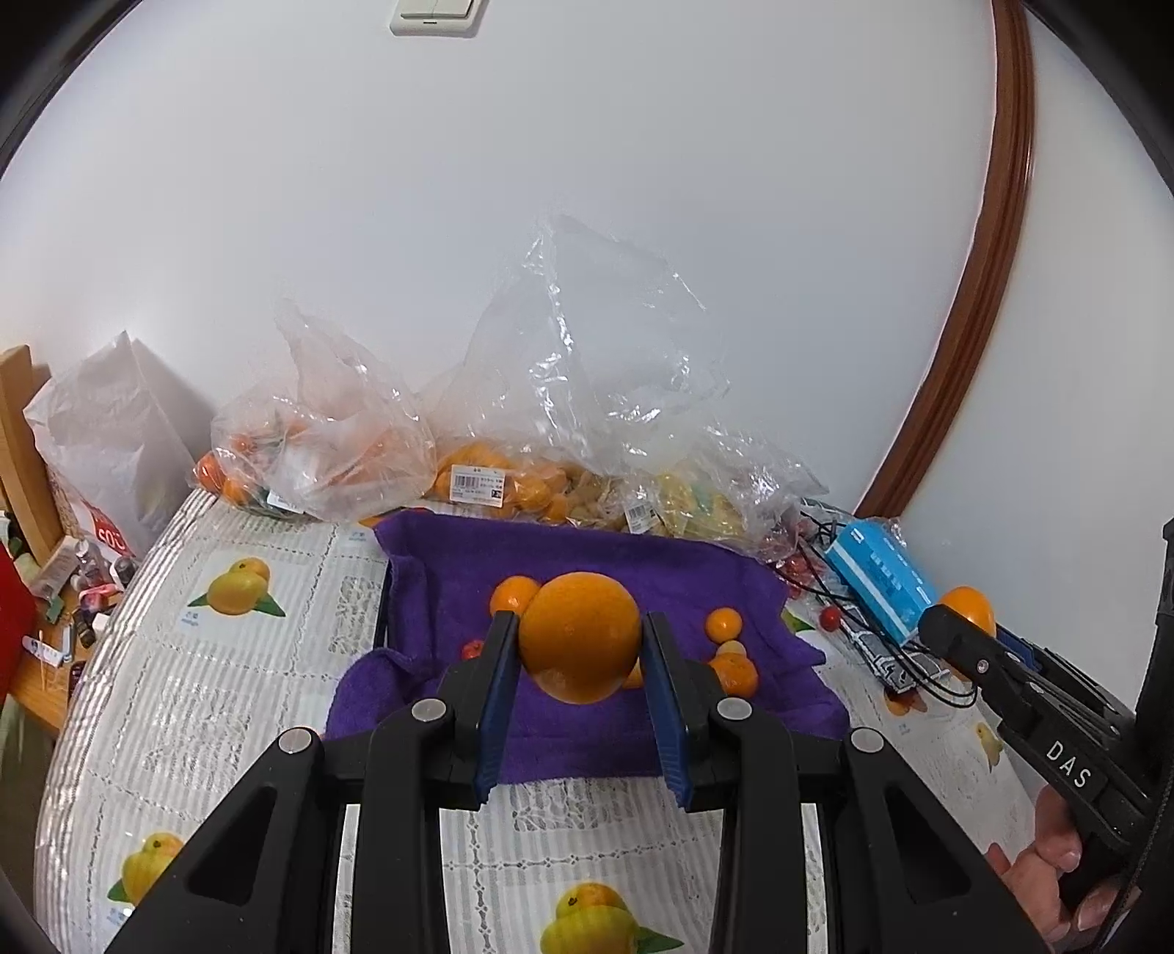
**Question:** On a centred gripper, which side is a bumper pad against the small red fruit at (829,617) least needed, right or left?
**Answer:** Left.

**Question:** If I tell someone to run a cable straight from the camera to one object, which needs more cable, the small red fruit at (829,617) or the round orange fruit at (580,624)?
**Answer:** The small red fruit.

**Question:** With the photo rotated by one half turn, is the small red fruit at (829,617) to the left or right of the round orange fruit at (580,624)?
**Answer:** Left.

**Question:** Should the photographer's focus distance for the small red fruit at (829,617) be set farther or nearer compared with that for the round orange fruit at (580,624)?
**Answer:** Farther.

